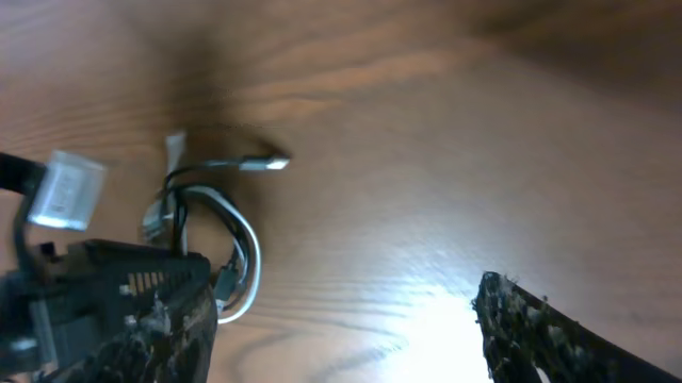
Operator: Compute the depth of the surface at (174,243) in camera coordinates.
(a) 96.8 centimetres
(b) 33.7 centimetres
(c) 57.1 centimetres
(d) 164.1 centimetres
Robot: (b) 33.7 centimetres
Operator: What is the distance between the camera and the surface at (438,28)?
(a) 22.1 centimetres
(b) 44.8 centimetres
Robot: (a) 22.1 centimetres
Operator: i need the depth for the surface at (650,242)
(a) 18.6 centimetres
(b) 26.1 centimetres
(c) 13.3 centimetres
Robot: (a) 18.6 centimetres
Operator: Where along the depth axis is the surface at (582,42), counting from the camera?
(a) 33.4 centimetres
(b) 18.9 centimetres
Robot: (b) 18.9 centimetres
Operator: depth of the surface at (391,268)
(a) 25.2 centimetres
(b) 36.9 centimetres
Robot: (a) 25.2 centimetres
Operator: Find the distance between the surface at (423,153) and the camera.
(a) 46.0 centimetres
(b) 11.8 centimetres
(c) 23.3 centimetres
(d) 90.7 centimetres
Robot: (c) 23.3 centimetres
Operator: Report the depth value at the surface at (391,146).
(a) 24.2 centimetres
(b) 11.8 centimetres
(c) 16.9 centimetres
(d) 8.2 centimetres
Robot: (a) 24.2 centimetres
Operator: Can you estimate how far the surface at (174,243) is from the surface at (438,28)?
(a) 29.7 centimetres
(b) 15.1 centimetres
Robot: (a) 29.7 centimetres
